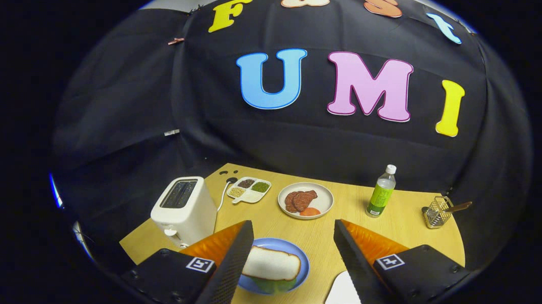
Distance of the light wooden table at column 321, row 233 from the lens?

~16.8 inches

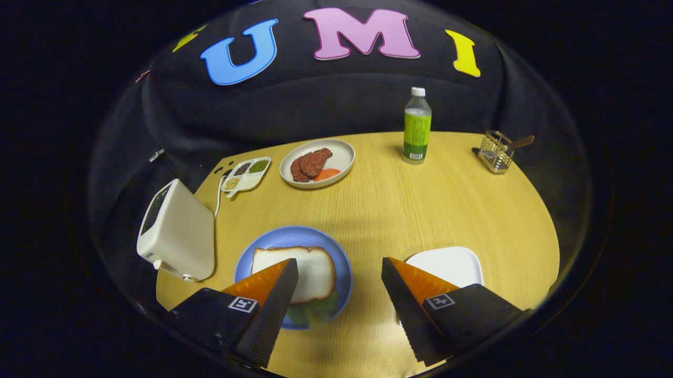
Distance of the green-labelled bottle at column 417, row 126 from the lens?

~12.4 inches

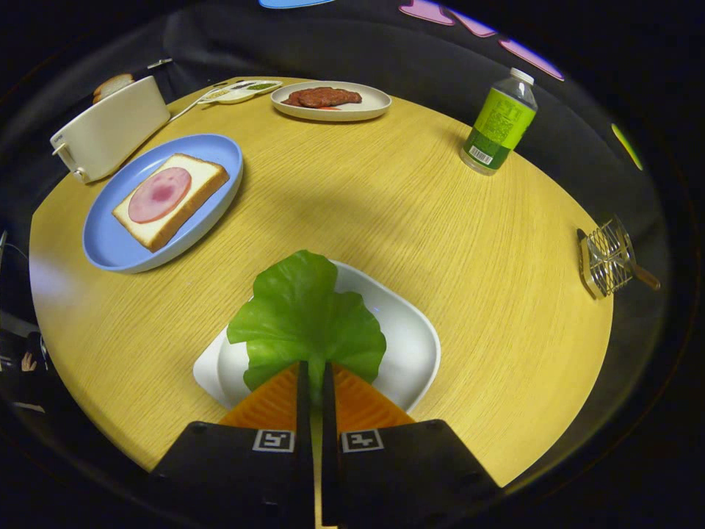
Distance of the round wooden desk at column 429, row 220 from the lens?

~9.0 inches

